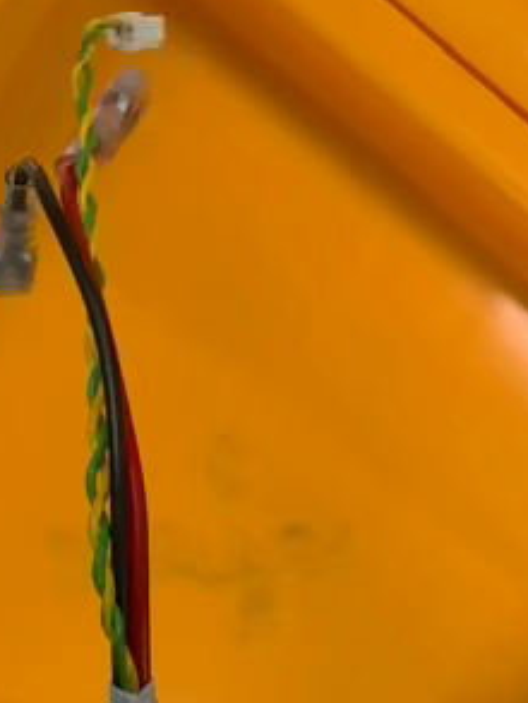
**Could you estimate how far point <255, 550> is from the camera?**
About 31.9 cm.

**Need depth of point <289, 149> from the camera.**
That's 28.5 cm.

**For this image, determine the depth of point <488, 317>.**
Roughly 31.0 cm from the viewpoint.

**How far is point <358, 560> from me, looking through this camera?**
Depth: 32.7 cm.

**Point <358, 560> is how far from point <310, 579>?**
I'd say 1.7 cm.

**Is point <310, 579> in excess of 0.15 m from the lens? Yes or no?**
yes

